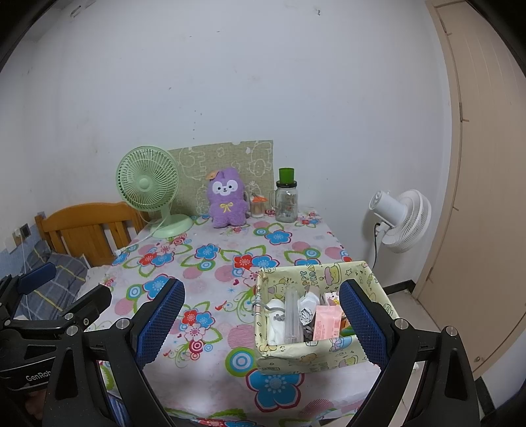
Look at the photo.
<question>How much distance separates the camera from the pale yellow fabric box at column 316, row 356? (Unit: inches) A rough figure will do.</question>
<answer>I'd estimate 8 in.</answer>
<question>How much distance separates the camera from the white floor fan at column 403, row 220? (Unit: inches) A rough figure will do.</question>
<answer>I'd estimate 27 in.</answer>
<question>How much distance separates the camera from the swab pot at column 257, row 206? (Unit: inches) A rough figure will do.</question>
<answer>I'd estimate 30 in.</answer>
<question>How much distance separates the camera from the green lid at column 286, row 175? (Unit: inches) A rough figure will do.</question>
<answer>I'd estimate 26 in.</answer>
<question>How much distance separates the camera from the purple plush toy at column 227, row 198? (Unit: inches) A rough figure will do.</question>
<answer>I'd estimate 28 in.</answer>
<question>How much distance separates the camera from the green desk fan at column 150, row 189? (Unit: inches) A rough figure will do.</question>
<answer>I'd estimate 22 in.</answer>
